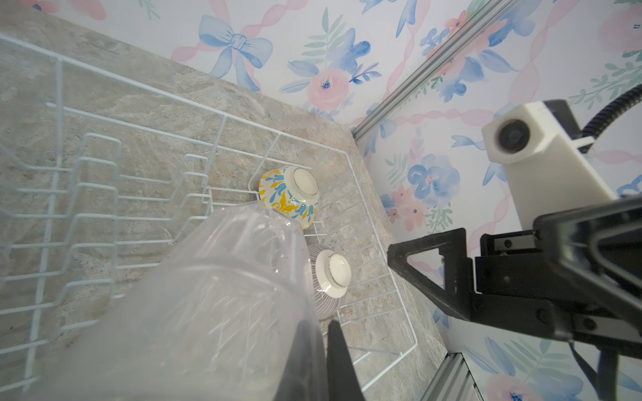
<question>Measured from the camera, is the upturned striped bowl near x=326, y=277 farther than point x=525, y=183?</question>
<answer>Yes</answer>
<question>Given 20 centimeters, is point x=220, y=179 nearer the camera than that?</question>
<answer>No</answer>
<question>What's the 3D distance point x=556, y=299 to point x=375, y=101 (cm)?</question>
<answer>72.7</answer>
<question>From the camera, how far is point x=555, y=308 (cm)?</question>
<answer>12.8</answer>
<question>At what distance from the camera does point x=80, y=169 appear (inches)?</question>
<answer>10.2</answer>
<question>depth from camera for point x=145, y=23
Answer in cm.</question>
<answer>37.1</answer>
